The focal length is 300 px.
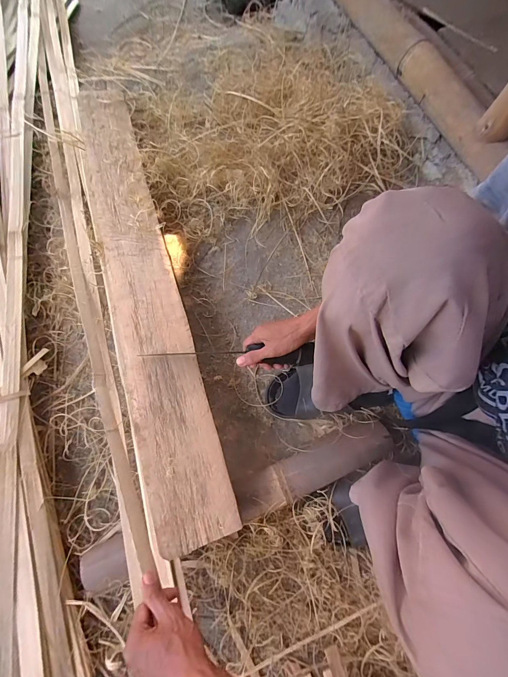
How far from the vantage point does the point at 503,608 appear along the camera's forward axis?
0.448 ft

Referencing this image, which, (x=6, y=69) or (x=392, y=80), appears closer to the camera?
(x=392, y=80)

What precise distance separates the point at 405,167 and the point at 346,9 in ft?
1.570

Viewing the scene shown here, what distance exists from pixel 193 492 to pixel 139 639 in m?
0.167

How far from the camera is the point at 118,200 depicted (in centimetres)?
67.1

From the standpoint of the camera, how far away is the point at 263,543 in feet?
1.626

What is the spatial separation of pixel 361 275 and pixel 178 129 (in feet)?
2.867

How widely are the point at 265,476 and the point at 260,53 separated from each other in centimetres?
106.8

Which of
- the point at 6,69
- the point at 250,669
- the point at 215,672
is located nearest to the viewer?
the point at 215,672

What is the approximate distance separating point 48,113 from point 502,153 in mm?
1100

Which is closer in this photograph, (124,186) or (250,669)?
(250,669)

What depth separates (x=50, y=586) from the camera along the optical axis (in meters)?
0.464

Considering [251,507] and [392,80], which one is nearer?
[251,507]

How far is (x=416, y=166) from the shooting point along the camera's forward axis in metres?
0.771

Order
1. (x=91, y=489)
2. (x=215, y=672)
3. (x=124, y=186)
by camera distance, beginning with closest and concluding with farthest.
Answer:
(x=215, y=672) < (x=91, y=489) < (x=124, y=186)

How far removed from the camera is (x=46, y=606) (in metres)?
0.450

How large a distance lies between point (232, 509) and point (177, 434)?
14.4cm

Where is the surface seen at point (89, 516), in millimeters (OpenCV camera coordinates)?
(-292, 318, 529)

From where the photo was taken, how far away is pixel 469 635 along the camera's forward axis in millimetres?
144

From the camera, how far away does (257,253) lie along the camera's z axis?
73.9 centimetres

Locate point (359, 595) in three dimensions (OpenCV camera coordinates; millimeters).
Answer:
(173, 424, 486)

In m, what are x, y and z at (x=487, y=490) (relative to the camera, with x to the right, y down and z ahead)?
(0.168, 0.109, 0.214)

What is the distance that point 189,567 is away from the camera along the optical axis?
490mm
